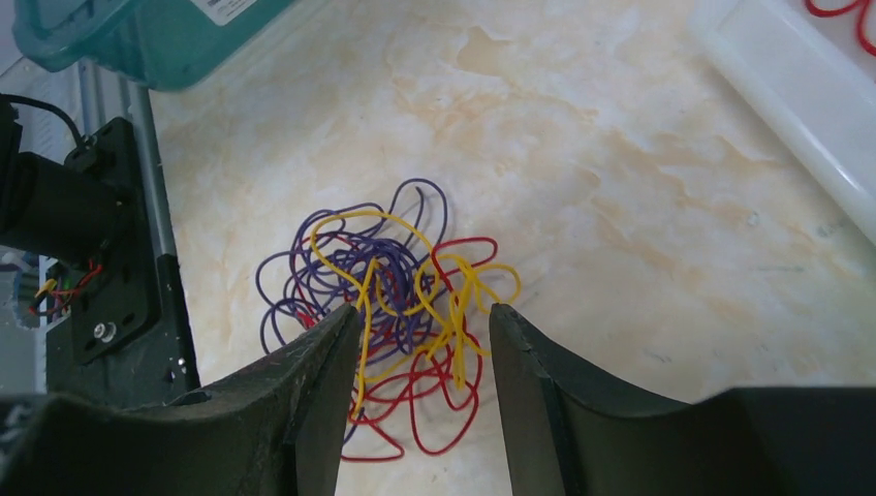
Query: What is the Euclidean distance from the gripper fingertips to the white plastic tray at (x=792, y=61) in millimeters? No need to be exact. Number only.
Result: 158
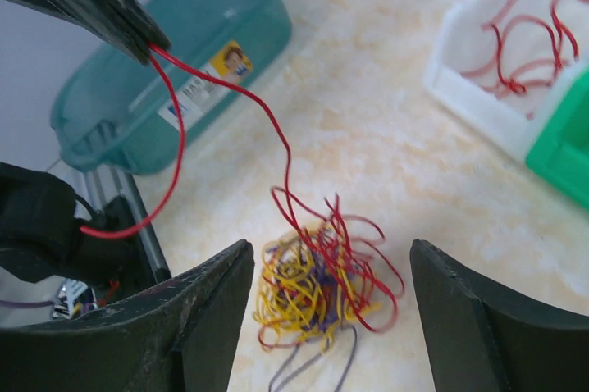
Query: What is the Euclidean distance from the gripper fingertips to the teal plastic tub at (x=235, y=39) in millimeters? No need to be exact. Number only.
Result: 357
